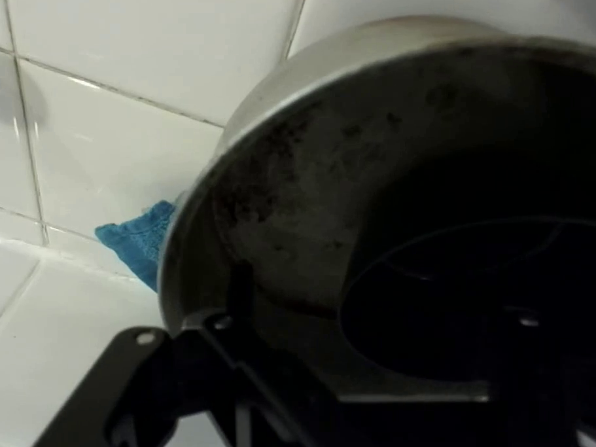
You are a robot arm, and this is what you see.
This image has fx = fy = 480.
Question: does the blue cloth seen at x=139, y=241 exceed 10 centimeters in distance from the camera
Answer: Yes

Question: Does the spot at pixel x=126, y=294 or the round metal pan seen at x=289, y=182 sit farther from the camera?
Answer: The spot at pixel x=126, y=294

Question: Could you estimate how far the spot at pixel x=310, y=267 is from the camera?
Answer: 21.7 centimeters

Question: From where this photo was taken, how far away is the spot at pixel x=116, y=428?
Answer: 8.3 centimeters

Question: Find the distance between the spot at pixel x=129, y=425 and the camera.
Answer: 8.7 centimeters

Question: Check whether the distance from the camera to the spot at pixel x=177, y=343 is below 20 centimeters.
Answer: Yes

